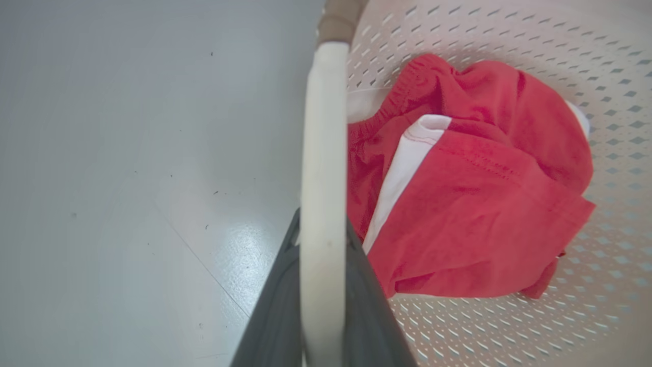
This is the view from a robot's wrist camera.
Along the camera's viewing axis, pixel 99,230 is 0.22 m out.
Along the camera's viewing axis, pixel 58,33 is 0.21 m out.
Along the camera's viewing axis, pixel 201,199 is 0.23 m out.
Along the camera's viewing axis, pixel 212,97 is 0.23 m out.
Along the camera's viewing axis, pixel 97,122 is 0.22 m out.
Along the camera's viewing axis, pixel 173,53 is 0.22 m out.
